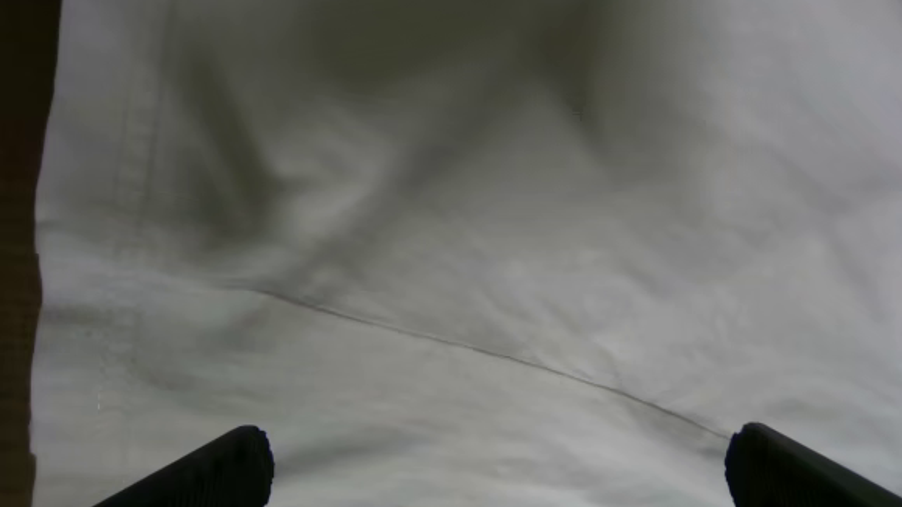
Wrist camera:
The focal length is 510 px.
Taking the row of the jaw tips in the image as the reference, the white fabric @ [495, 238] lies above it.
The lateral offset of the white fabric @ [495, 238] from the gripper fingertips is 0.001 m left.
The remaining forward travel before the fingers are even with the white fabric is 0.072 m.
